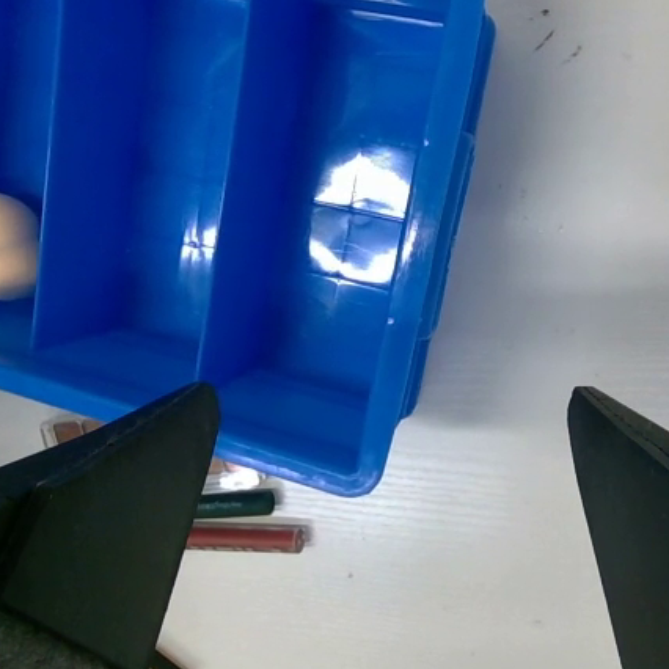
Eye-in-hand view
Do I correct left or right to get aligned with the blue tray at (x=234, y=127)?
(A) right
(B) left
B
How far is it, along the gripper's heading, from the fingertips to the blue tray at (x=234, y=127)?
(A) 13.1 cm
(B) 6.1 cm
A
